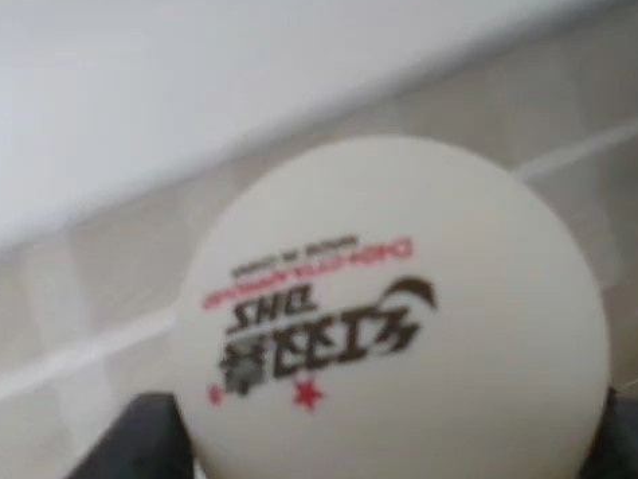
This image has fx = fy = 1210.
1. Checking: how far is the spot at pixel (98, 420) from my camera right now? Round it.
About 33cm
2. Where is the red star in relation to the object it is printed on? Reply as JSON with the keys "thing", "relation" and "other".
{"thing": "red star", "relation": "on", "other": "white ball"}
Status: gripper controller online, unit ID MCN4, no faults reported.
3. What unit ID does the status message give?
The unit ID is MCN4.
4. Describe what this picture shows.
A blurry close-up of a white table tennis ball with black and red printing, held between dark gripper fingers above a greyish surface with pale lines.
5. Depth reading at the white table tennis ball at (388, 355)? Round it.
About 10cm
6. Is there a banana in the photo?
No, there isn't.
